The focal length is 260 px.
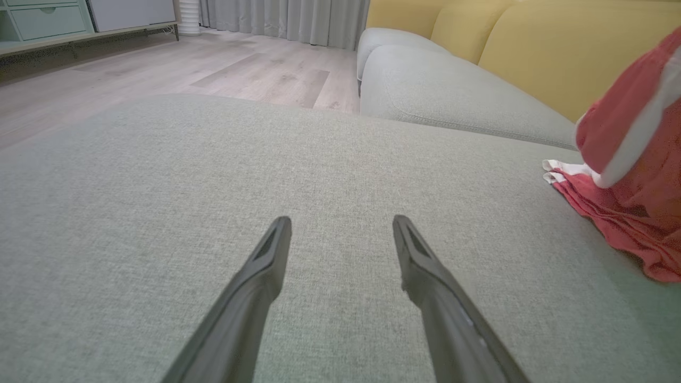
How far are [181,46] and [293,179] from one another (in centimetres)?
275.1

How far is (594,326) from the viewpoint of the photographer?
155 mm

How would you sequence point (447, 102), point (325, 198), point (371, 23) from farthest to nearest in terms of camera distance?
point (371, 23)
point (447, 102)
point (325, 198)

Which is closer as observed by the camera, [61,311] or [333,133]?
[61,311]

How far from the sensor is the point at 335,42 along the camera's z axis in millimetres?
3267

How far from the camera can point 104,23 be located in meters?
1.599

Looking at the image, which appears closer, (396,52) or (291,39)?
(396,52)

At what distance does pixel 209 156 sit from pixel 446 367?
247mm

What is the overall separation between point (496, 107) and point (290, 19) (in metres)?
3.382

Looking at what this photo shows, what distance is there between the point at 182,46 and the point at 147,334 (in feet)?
9.479

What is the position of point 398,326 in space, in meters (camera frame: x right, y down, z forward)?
(0.032, 0.068, 0.142)

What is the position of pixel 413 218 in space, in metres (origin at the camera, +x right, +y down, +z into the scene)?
(0.057, 0.013, 0.205)

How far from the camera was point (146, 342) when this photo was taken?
12.2 cm

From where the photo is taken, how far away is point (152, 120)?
11.66 inches

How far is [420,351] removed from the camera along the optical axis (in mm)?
134

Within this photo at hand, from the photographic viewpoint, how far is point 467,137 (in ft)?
1.219

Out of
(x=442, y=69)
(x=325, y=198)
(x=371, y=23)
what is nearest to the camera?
(x=325, y=198)

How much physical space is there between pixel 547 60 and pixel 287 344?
48.46 inches

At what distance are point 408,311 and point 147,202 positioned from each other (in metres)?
0.195

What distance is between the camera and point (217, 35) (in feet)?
9.228

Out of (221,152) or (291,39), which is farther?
(291,39)

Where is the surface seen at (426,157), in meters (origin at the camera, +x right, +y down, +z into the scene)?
(0.096, -0.051, 0.289)

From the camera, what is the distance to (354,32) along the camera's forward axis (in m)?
3.193
